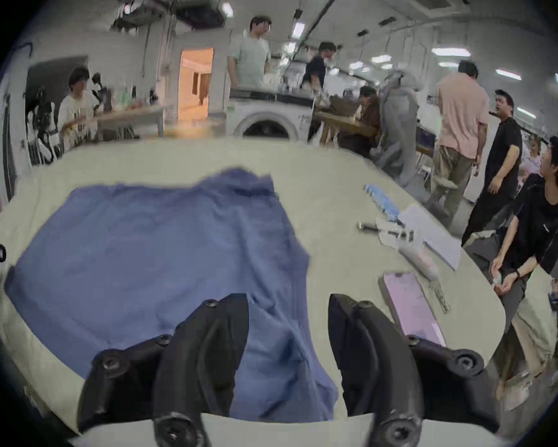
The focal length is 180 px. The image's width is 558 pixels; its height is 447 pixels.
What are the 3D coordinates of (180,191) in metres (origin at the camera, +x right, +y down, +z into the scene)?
(-0.215, -0.067, 0.356)

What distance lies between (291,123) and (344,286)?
117.8 centimetres

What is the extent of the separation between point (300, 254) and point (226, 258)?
113mm

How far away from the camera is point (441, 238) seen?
37.3 cm

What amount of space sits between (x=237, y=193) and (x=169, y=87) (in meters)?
6.586

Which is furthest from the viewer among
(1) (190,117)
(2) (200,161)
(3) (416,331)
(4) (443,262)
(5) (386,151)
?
(1) (190,117)

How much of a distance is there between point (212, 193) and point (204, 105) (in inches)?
257.88

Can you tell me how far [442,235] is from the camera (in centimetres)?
39.0

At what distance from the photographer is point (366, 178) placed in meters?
0.643

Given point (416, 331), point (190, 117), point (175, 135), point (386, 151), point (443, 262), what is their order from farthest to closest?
point (190, 117)
point (175, 135)
point (386, 151)
point (443, 262)
point (416, 331)

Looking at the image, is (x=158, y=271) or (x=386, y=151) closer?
(x=158, y=271)

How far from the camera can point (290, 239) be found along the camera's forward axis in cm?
29.9

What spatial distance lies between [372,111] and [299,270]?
4.415ft

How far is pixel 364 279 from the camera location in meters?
0.266

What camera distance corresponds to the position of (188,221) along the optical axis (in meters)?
0.314

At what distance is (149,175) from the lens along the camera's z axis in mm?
446

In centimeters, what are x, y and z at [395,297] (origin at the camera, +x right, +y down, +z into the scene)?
(18.0, 11.7, 23.1)

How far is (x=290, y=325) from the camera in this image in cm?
18.1

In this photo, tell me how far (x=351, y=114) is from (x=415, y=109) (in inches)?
37.40

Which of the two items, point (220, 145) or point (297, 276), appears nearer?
point (297, 276)

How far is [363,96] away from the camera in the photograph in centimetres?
168.8

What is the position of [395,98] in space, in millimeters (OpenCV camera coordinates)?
(613, -660, 678)
